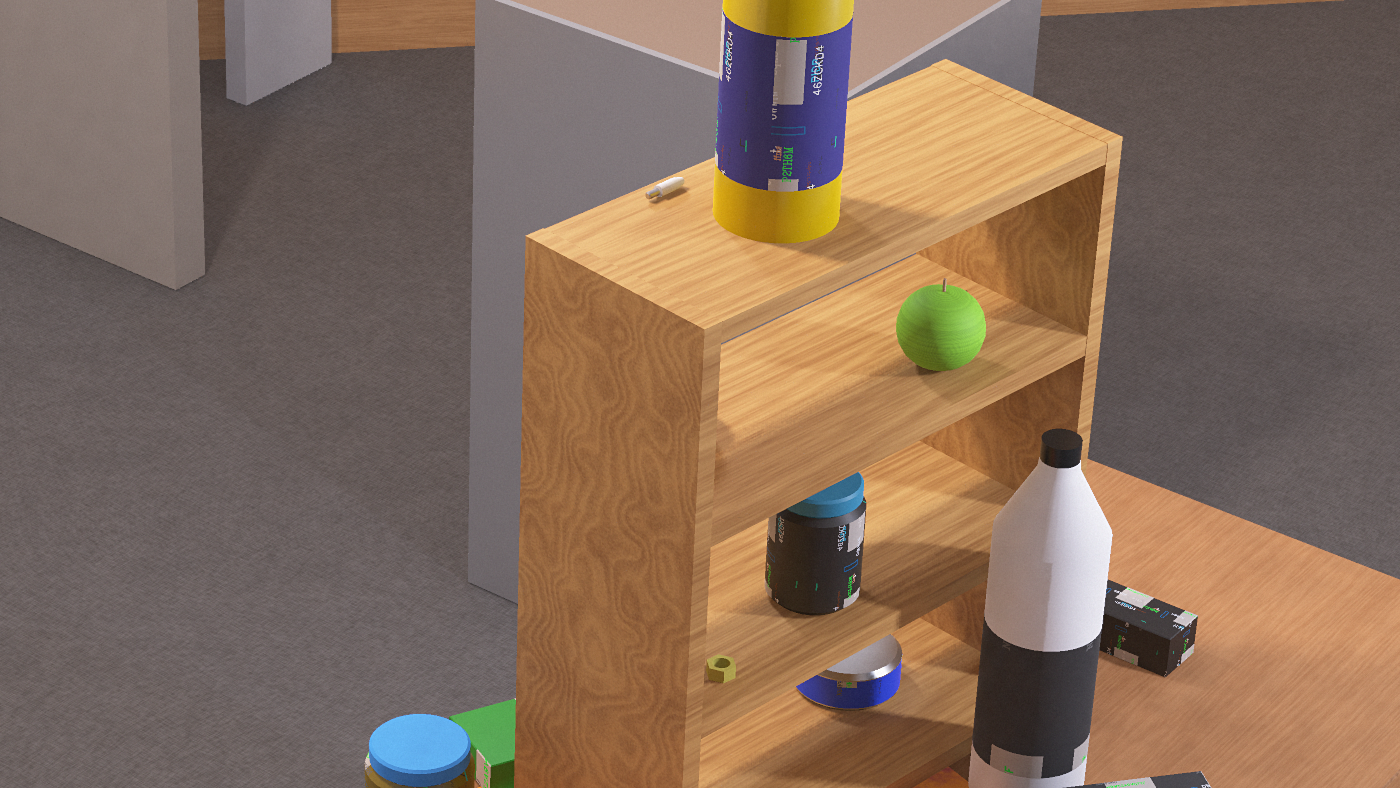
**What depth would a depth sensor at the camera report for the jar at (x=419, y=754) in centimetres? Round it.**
272cm.

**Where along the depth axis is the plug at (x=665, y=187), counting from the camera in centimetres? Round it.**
264cm.

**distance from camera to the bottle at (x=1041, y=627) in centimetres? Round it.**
278cm.

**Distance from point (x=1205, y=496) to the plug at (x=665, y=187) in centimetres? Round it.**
231cm.

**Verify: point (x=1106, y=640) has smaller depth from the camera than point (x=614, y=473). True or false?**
False.

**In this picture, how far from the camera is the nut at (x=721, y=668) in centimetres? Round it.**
270cm.

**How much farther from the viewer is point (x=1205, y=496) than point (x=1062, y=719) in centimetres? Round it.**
201cm.

